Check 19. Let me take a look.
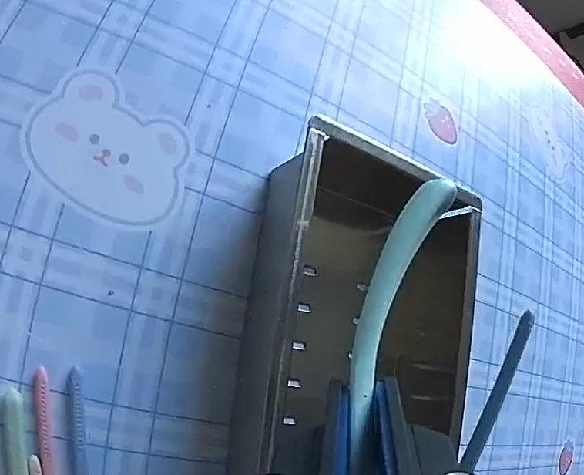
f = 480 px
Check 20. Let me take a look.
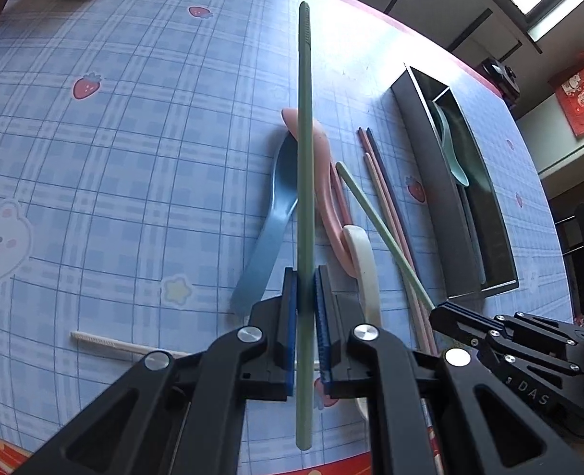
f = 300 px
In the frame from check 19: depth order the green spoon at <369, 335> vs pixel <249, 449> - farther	pixel <249, 449>
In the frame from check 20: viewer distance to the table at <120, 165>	17.3 centimeters
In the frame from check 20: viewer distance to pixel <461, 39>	108.5 centimeters
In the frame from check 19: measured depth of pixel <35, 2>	15.6 centimeters
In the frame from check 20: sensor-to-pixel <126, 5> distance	20.9 centimeters
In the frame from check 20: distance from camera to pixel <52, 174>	14.9 centimeters
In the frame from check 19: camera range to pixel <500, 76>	31.4 centimeters
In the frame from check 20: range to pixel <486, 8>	87.1 centimeters
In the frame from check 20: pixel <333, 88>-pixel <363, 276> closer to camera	pixel <363, 276>
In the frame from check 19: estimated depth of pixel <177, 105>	18.5 centimeters
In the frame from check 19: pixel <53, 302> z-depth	15.0 centimeters
